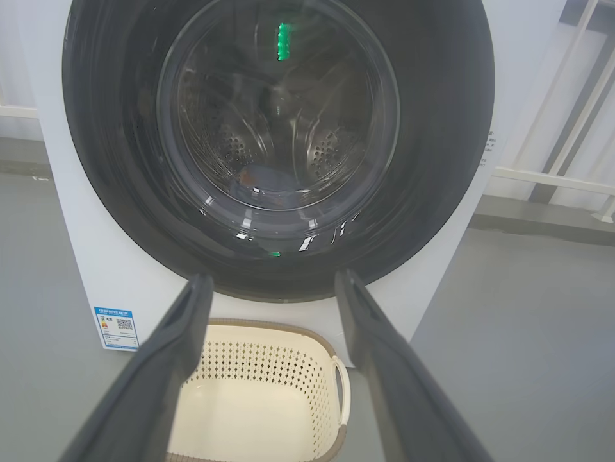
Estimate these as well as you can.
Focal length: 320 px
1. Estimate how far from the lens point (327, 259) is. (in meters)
0.433 m
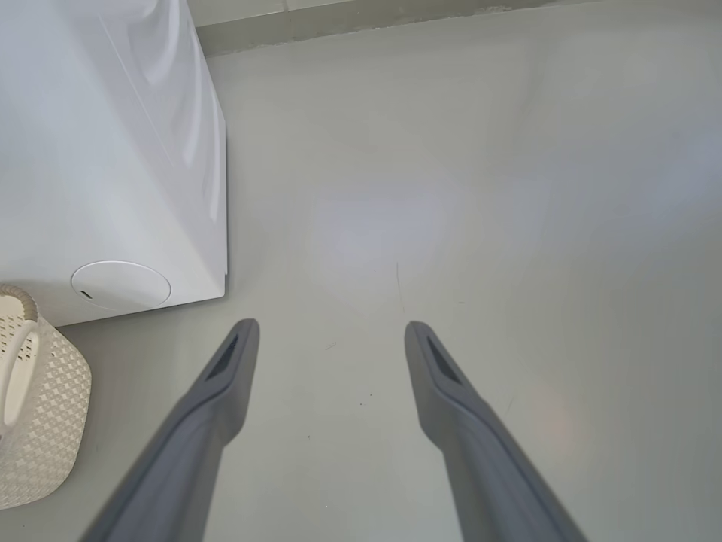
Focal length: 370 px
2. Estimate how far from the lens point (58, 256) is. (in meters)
0.328 m
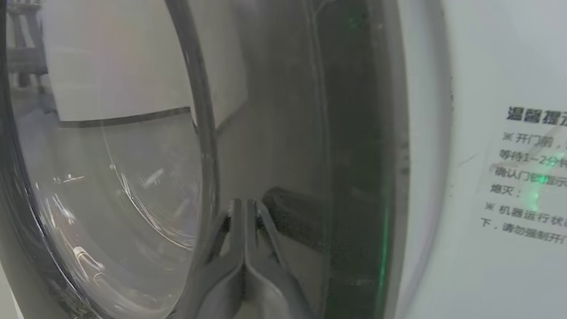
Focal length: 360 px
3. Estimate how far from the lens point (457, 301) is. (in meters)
0.137 m
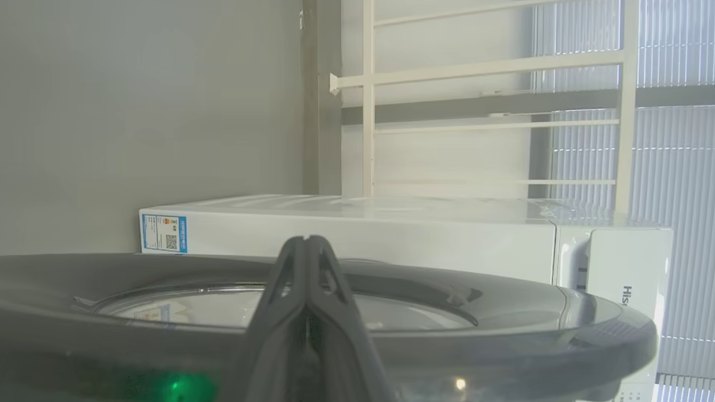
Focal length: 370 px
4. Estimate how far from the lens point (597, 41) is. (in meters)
1.011 m
